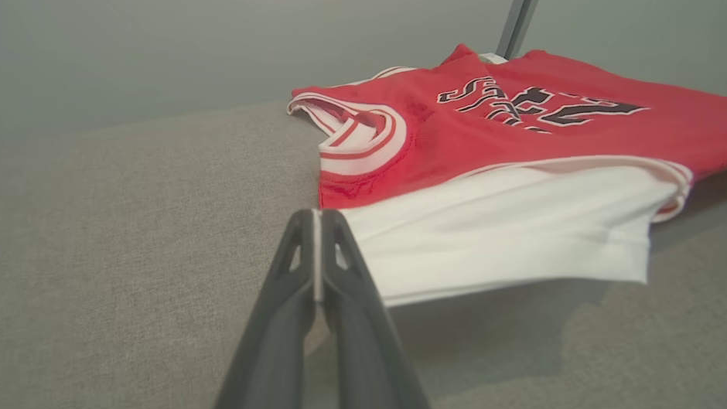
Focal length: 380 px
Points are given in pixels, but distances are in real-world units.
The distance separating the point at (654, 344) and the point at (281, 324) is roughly 8.1 in.
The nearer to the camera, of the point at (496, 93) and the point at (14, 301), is the point at (14, 301).
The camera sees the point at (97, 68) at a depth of 19.9 in.
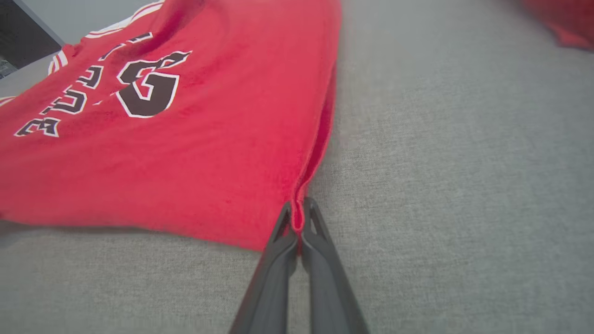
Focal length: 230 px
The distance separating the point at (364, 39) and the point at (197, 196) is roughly 6.6 in.
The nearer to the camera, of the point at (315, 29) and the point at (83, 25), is the point at (315, 29).
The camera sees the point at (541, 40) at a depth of 5.6 in.
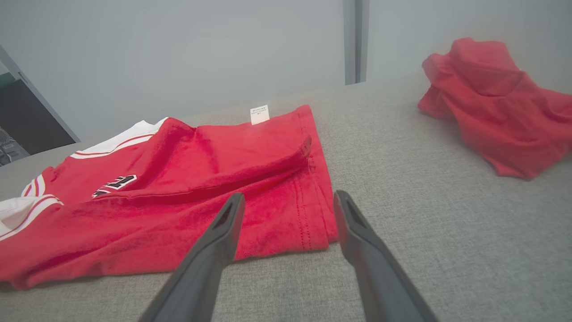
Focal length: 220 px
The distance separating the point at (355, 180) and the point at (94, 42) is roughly 31.1 in.
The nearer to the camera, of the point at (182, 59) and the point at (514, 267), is the point at (514, 267).
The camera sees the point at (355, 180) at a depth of 7.8 in.
